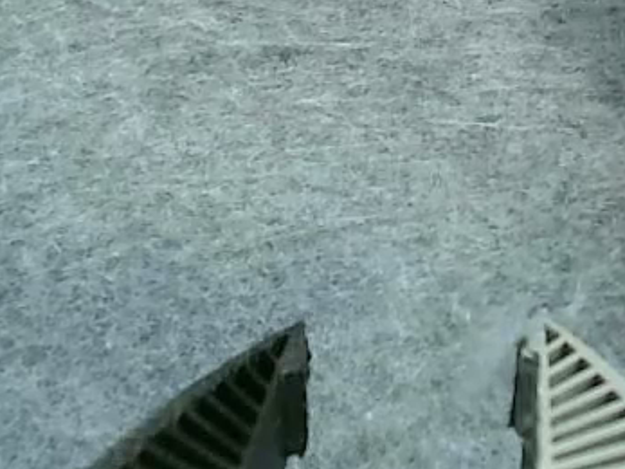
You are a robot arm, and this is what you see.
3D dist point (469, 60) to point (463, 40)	0.006 metres.
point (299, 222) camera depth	0.183 metres.
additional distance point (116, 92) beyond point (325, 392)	0.029 metres.
